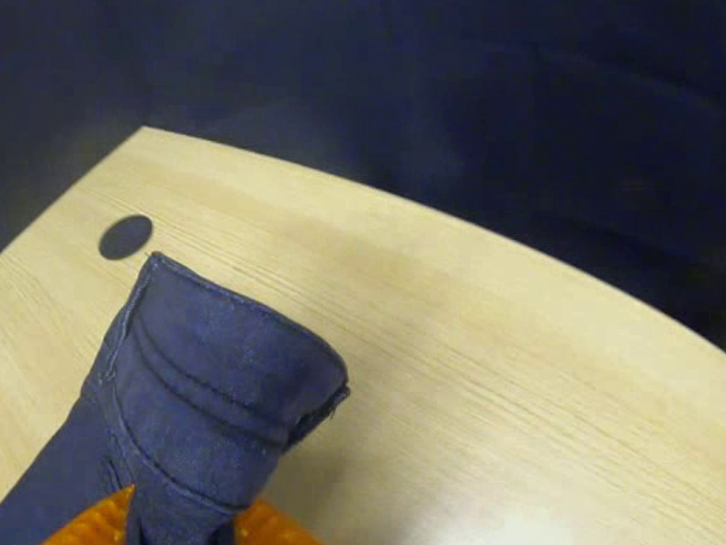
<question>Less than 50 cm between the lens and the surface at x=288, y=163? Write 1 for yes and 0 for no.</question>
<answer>1</answer>
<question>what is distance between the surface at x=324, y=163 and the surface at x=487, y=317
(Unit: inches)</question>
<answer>20.7 in</answer>
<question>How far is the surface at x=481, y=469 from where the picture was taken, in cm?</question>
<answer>21.7 cm</answer>
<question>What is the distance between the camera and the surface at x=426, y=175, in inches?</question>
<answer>31.3 in</answer>
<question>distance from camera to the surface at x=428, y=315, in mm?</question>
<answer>281 mm</answer>
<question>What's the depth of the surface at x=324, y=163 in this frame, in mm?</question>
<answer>733 mm</answer>
